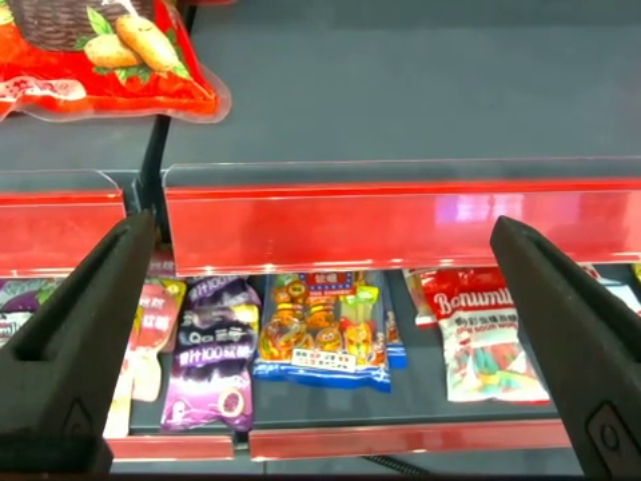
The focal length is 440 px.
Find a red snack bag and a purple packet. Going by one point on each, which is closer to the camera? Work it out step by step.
Red snack bag: pixel (27, 54), depth: about 19.4 cm
Purple packet: pixel (217, 356), depth: about 50.4 cm
Depths: 19.4 < 50.4
Closer: red snack bag
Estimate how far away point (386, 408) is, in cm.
47.5
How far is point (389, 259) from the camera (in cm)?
18.7
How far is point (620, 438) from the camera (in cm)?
8.0
